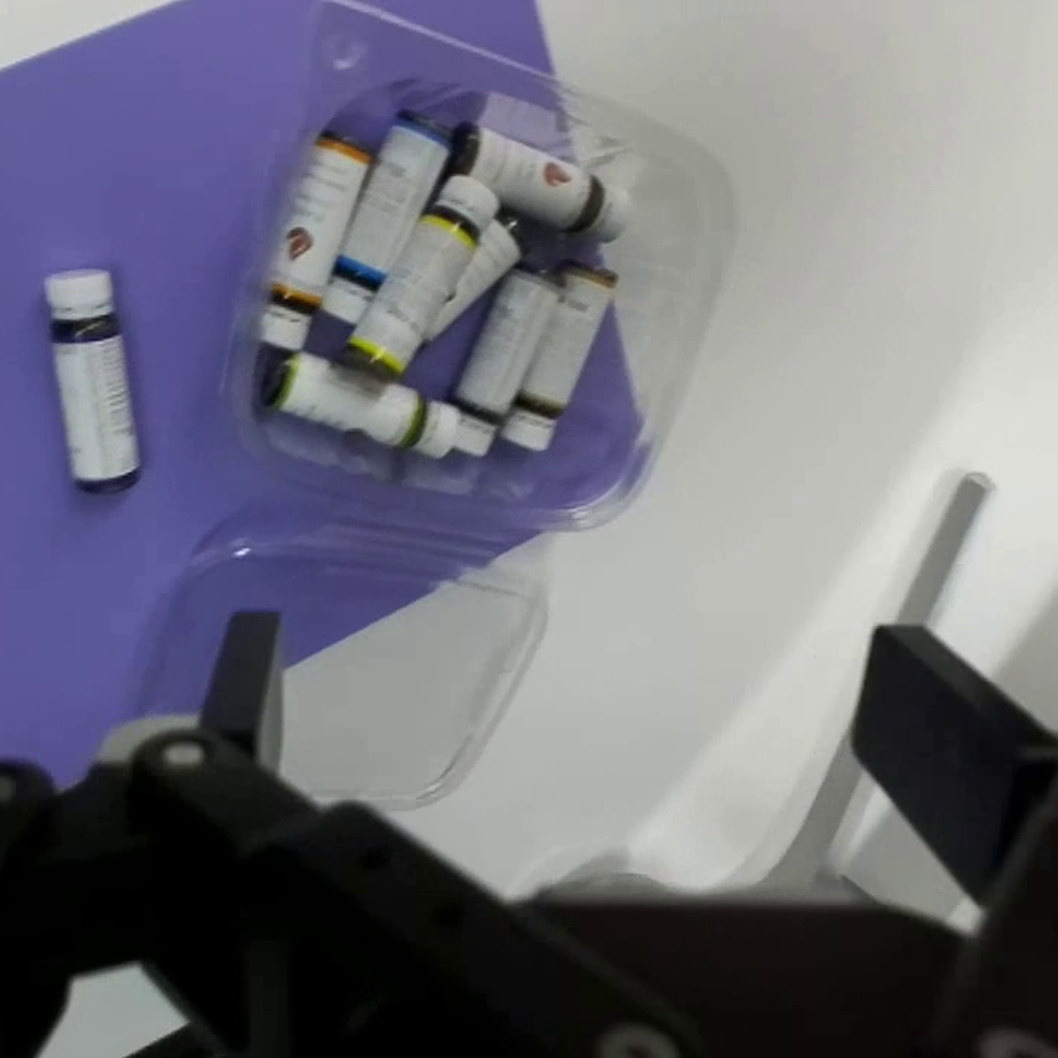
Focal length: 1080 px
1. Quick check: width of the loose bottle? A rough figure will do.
1 inch.
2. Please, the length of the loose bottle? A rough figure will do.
3 inches.
